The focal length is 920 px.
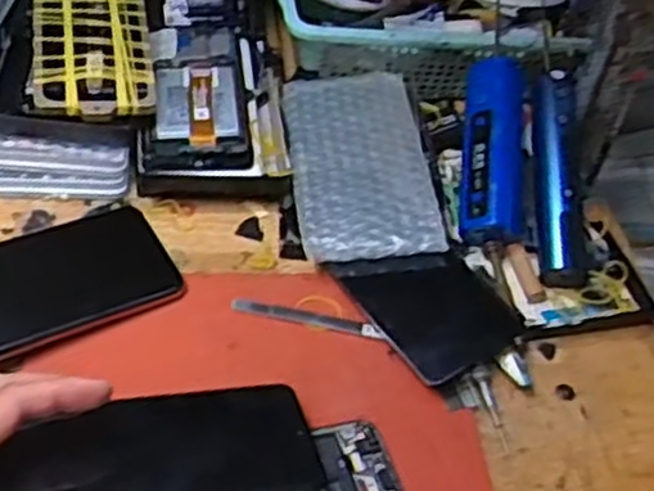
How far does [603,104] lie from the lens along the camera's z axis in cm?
61.9

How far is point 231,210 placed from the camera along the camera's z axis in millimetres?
624

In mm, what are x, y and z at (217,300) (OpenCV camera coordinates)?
(-68, 33, 565)

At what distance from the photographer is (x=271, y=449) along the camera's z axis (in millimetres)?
465

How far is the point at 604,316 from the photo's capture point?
580 millimetres

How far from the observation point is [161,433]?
1.519ft

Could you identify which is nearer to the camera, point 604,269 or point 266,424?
point 266,424

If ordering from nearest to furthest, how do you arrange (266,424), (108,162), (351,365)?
(266,424), (351,365), (108,162)

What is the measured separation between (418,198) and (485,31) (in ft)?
0.55

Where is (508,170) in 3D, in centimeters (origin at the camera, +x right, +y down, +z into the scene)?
(11.8, -5.0, 61.5)

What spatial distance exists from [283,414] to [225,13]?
35.2cm

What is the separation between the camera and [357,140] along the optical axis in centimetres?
63.6

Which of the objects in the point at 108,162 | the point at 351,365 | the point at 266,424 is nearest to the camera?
the point at 266,424

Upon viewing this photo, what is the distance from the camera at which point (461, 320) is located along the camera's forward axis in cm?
55.7

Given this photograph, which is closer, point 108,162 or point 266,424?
point 266,424

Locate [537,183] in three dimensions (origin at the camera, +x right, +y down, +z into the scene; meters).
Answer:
(0.138, -0.042, 0.617)

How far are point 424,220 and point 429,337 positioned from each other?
7.8 cm

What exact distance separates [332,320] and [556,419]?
5.51 inches

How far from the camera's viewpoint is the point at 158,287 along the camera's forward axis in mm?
562

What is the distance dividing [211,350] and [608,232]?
0.28 meters

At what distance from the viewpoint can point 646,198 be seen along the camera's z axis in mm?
806

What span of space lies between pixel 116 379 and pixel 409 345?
0.558 ft
